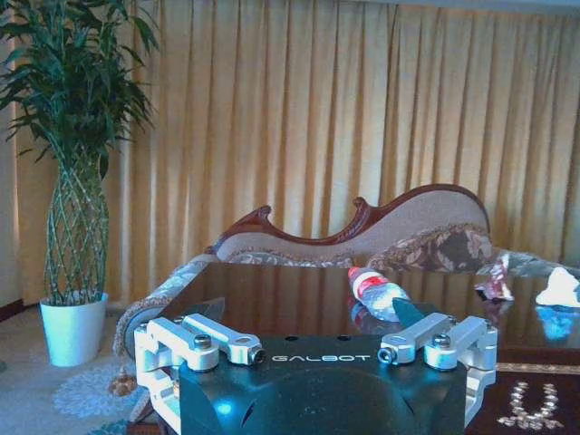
* **distance from camera to the spot at (275, 57):** 8.3 feet
* **the spot at (169, 227) camera range:** 8.6 feet
* **Euclidean the spot at (31, 414)–the spot at (329, 115):** 7.8 feet
